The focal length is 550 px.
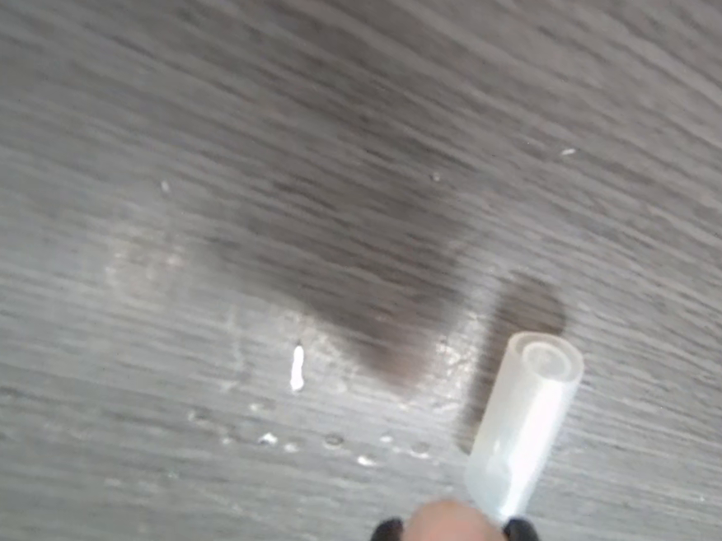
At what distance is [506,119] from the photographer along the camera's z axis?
87 millimetres

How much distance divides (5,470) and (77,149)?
65mm

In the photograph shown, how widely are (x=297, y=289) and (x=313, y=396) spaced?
2.4 centimetres

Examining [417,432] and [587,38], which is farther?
[417,432]

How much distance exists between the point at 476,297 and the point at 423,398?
25 mm

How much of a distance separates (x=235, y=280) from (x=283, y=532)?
0.064m

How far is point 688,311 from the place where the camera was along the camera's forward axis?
0.356 ft

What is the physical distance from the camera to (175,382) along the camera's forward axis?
0.110m

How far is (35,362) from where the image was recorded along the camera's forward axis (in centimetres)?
10.6

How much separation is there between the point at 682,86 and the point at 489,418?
70 millimetres

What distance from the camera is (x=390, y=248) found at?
0.098 metres

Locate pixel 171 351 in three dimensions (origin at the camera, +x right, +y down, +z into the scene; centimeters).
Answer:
(-3.3, 1.3, 10.6)

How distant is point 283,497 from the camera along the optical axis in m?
0.128

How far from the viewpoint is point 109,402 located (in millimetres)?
111

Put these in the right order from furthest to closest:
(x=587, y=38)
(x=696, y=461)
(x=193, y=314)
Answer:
(x=696, y=461), (x=193, y=314), (x=587, y=38)

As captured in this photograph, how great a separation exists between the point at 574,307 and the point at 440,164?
0.136 ft

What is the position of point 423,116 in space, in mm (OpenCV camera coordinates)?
(10, -23, 86)

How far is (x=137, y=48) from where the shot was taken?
0.081m

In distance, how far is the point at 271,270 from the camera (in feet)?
0.326

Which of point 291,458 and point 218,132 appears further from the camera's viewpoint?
point 291,458

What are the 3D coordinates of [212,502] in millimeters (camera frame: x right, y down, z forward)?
(-30, 46, 127)

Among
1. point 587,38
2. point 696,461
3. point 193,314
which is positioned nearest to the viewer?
point 587,38
